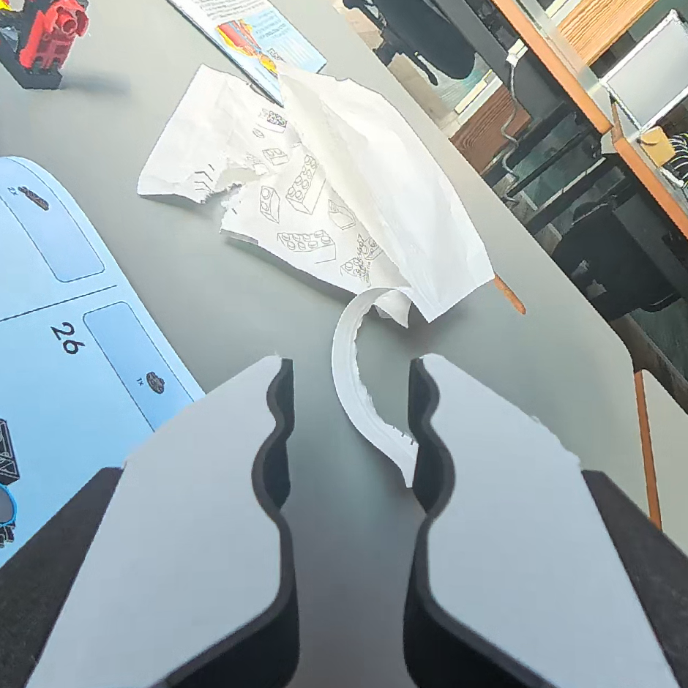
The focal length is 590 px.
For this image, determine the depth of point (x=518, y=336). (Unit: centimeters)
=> 43.5cm.
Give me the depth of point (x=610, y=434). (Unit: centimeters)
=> 44.6cm.
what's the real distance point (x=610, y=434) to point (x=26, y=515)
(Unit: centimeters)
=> 41.8cm.
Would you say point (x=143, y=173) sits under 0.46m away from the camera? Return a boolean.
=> True
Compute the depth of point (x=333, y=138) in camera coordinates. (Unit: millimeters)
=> 284mm.
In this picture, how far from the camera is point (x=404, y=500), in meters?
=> 0.241m.
